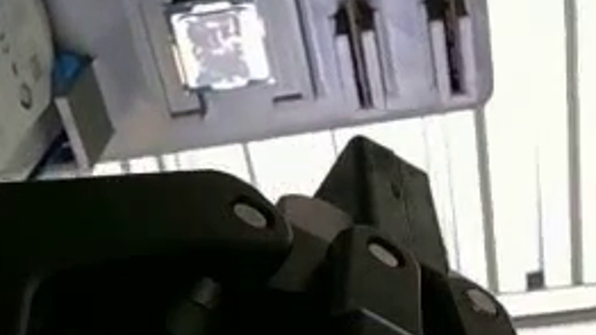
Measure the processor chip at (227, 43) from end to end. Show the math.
Physical span ~ 3.6 cm
Opposite edges: (174, 52), (264, 38)
Span in pixels = sqrt((264 - 174)**2 + (52 - 38)**2) = 91 px
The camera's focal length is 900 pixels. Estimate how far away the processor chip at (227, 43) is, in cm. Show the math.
Depth = focal length * physical span / span in pixels = 900 * 3.6 / 91 = 35.6 cm
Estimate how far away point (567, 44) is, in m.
0.365
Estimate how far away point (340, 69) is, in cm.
35.8
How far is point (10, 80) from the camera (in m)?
0.314
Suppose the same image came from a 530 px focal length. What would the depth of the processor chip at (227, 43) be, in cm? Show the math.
Depth = focal length * physical span / span in pixels = 530 * 3.6 / 91 = 21.0 cm
